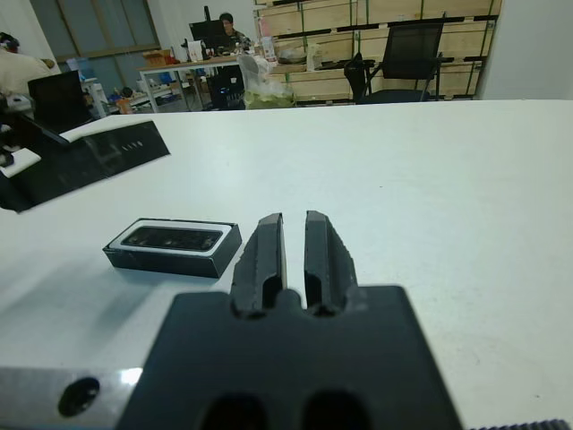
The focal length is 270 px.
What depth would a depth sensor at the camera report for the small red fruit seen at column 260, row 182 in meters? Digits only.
small red fruit not found
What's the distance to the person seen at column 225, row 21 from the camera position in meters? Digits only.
3.212
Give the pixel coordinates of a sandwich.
can't see any sandwich
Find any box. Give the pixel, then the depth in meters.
column 171, row 246, 0.222m
